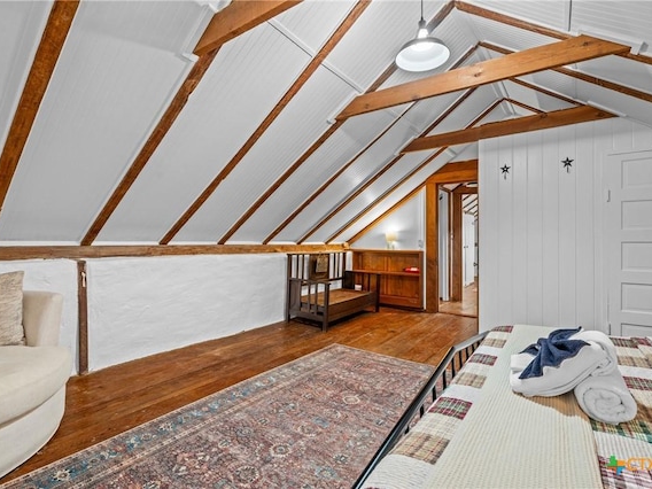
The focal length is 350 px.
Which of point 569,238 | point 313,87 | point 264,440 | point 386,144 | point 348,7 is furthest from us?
point 386,144

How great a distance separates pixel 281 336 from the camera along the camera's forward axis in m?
4.16

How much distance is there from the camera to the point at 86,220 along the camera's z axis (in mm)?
2977

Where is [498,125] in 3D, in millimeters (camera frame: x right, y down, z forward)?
(1959, -1346, 3870)

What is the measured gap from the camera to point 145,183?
2.92 m

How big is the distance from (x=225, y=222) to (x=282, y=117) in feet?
4.76

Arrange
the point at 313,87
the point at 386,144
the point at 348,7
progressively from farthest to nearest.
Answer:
the point at 386,144 → the point at 313,87 → the point at 348,7

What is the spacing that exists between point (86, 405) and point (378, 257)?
465 cm

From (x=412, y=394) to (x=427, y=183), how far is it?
3762mm

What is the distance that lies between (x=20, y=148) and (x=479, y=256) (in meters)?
4.28

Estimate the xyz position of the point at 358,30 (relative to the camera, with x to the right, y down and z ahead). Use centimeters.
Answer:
(25, -163, 263)

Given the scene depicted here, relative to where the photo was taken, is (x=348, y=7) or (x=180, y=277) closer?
(x=348, y=7)

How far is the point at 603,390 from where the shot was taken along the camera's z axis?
1.14 metres

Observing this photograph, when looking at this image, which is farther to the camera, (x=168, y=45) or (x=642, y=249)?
(x=642, y=249)

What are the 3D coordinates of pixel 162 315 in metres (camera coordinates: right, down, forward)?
(-1.65, 0.71, 3.56)

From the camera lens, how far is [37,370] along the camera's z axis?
5.98ft

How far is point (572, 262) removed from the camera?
11.8 feet

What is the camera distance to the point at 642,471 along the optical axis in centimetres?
87

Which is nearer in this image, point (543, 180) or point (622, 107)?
point (622, 107)

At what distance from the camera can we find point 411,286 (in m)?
5.83

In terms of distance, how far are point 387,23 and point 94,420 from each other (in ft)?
11.3

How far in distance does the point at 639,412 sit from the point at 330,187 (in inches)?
146

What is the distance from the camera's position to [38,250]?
2.86 metres
